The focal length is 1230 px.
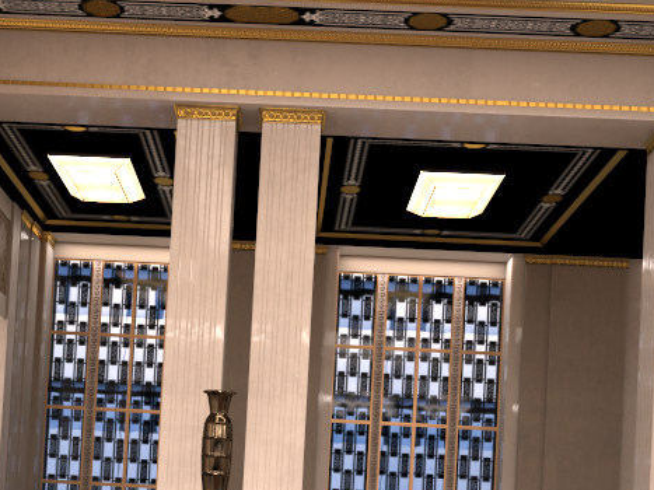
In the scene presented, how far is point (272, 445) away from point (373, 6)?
507cm

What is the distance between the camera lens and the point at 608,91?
50.4 feet

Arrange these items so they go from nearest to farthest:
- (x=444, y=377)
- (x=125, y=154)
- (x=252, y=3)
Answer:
(x=252, y=3) < (x=125, y=154) < (x=444, y=377)

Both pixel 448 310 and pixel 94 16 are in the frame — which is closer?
pixel 94 16

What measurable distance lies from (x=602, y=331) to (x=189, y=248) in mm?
9417

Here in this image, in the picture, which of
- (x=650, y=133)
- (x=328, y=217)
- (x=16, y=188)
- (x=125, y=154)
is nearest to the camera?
(x=650, y=133)

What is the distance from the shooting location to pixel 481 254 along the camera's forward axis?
22058 millimetres

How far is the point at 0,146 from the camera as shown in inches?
694

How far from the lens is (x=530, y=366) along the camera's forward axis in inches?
849

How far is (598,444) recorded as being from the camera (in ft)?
69.7

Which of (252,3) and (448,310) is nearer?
(252,3)

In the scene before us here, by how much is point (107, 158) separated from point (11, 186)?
87.3 inches

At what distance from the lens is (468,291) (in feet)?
73.7

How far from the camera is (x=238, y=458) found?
20964 mm

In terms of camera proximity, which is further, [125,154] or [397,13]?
[125,154]

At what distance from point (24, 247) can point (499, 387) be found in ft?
28.1

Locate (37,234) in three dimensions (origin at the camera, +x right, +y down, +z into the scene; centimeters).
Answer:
(-498, -19, 2141)

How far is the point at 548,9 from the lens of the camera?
48.1ft

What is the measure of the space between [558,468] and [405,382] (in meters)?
3.05

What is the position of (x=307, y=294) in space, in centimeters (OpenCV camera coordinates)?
(-23, 59, 1485)

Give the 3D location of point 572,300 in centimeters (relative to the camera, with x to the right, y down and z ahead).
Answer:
(421, 98, 2181)

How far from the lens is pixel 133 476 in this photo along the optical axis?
845 inches

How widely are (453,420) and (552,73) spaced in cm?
823
